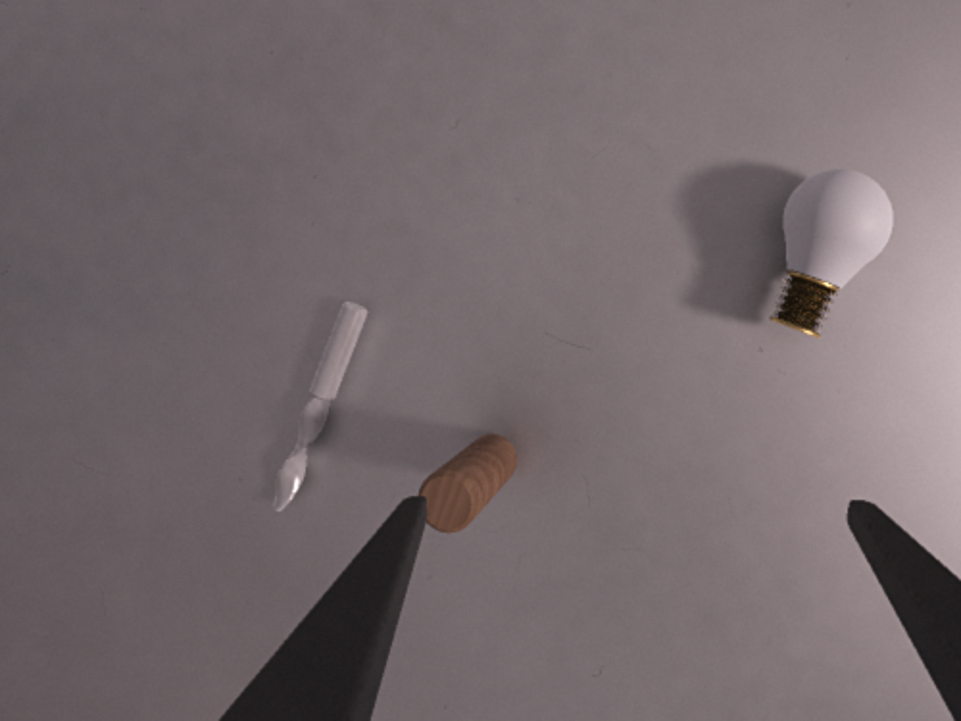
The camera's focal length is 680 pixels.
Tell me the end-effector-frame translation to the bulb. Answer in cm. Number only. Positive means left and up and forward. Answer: [-6.7, 0.9, 10.9]
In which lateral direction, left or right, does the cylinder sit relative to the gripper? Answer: left
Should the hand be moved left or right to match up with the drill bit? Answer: left
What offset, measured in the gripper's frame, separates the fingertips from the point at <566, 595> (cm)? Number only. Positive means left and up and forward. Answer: [1.1, -12.1, 10.6]
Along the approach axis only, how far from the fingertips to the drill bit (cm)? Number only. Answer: 13.5
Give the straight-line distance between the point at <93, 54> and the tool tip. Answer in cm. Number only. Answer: 29.8
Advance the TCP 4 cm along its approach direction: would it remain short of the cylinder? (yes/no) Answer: yes
